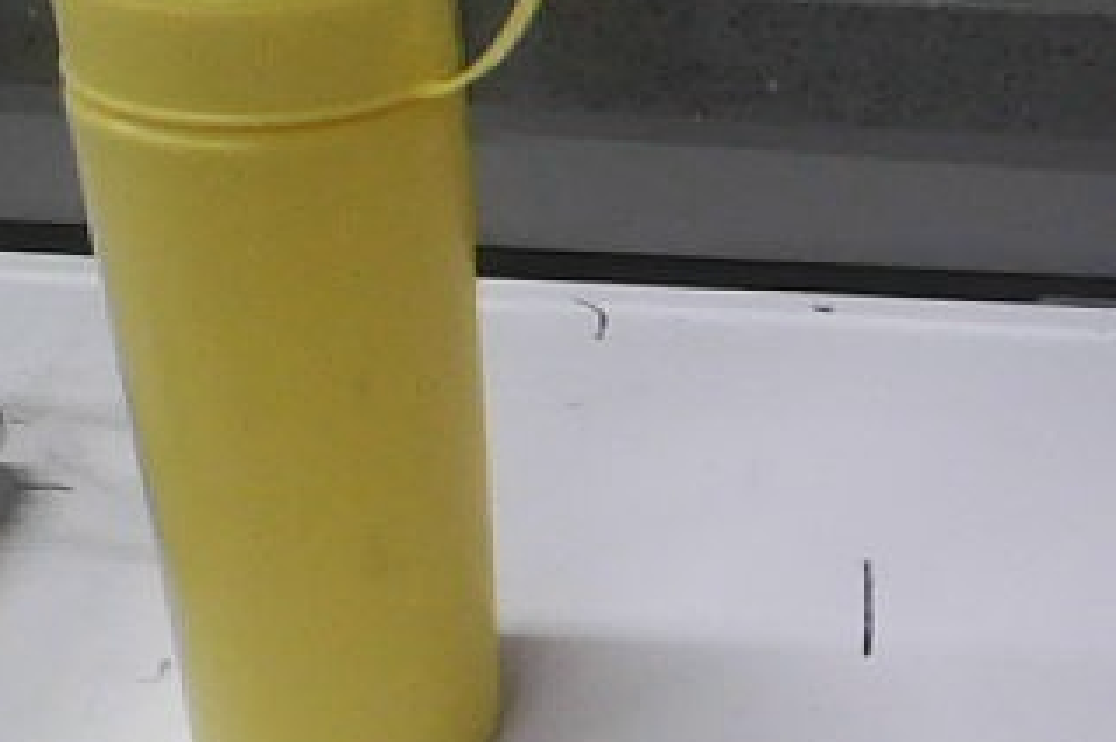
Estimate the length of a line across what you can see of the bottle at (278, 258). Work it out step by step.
Actual size ≈ 6.0 cm
Endpoints: (107, 281), (475, 233)
Size in the image = sqrt((475 - 107)^2 + (281 - 233)^2) = 371 px
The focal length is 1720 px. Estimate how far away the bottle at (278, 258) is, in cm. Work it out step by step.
Depth = focal length * actual size / size in the image = 1720 * 6.0 / 371 = 27.8 cm
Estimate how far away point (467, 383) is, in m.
0.311
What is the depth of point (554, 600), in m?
0.403
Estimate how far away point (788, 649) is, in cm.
39.1
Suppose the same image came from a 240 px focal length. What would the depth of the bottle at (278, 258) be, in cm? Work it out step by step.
Depth = focal length * actual size / size in the image = 240 * 6.0 / 371 = 3.9 cm
